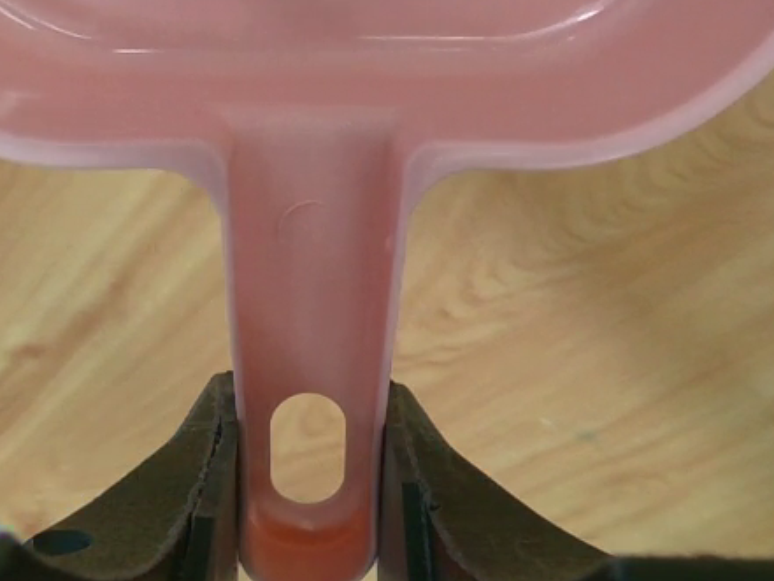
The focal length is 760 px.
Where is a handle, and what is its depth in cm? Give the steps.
Position in the image: (311, 222)
Edges: (236, 354), (390, 354)
Apparent size = 390 − 236 = 154 px
Physical size ≈ 2.4 cm
Distance from the camera = focal length × physical size / apparent size = 760 × 2.4 / 154 = 11.8 cm
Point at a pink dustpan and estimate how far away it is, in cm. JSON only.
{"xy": [316, 41], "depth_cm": 11.7}
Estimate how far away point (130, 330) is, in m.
0.28
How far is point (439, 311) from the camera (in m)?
0.23
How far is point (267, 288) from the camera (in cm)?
11.2
